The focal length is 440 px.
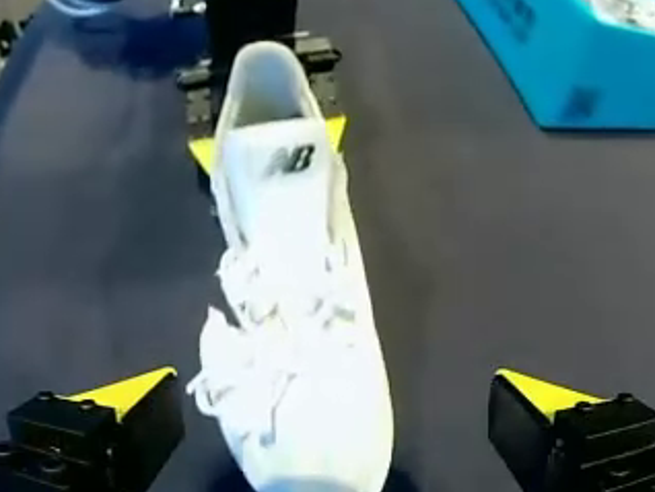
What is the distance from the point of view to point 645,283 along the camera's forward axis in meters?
0.317

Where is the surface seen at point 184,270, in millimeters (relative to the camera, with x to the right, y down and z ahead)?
(-106, 19, 309)

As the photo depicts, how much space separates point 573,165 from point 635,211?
8.2 cm

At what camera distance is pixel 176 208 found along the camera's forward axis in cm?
33.5

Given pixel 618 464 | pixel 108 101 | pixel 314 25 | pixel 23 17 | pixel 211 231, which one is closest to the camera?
pixel 618 464

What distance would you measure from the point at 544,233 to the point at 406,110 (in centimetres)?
17.6

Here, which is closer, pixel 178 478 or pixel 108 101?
pixel 178 478

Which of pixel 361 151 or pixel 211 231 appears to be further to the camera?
pixel 361 151

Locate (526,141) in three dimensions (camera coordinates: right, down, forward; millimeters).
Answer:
(198, -103, 392)

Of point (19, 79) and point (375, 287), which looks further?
point (19, 79)

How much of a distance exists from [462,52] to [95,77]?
0.428 m

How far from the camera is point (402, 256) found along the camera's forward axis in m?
0.323

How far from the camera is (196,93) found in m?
0.315

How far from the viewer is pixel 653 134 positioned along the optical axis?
1.373 ft

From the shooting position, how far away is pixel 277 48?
0.831ft

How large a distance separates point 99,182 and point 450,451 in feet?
1.151

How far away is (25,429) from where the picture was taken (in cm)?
7.1

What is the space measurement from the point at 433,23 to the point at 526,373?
1.404 ft

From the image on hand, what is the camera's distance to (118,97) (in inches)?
15.68

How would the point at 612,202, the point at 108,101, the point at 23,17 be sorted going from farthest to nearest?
1. the point at 23,17
2. the point at 108,101
3. the point at 612,202

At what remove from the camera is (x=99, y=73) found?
1.375ft

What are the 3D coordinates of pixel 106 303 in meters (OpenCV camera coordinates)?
(-0.164, 0.045, 0.291)

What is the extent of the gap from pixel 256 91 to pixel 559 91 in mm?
292
